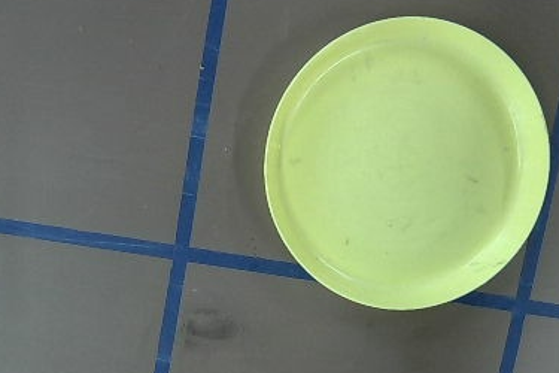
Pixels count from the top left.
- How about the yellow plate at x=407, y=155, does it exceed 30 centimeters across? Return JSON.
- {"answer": false}
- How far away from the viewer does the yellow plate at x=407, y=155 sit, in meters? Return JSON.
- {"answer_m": 0.451}
